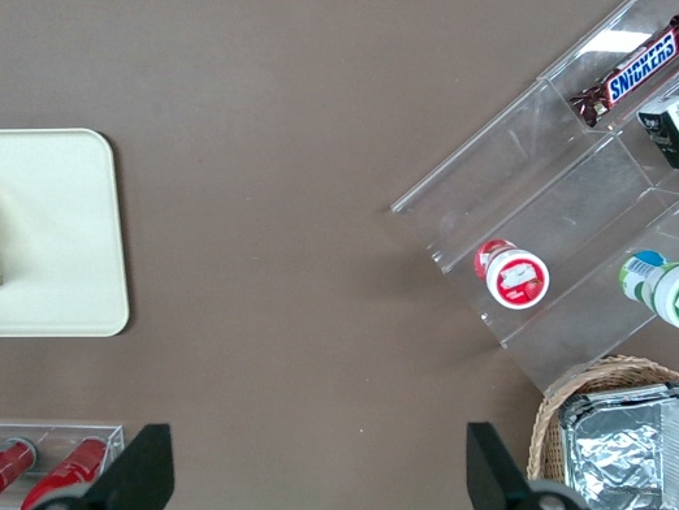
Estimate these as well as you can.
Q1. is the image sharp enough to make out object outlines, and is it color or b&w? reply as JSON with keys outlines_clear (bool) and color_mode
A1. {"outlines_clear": true, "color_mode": "color"}

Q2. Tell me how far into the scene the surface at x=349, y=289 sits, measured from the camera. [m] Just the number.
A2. 0.636

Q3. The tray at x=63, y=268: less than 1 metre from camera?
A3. Yes.

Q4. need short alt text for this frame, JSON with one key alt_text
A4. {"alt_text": "Overhead view of a brown-grey tabletop with a white board, a clear divided organizer holding snacks and small containers, a wicker basket with a foil package, and dark gripper fingers at the bottom edge"}

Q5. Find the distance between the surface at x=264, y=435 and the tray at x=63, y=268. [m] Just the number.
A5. 0.331

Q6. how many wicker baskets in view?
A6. There is one wicker basket.

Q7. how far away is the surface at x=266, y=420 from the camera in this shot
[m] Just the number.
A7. 0.685

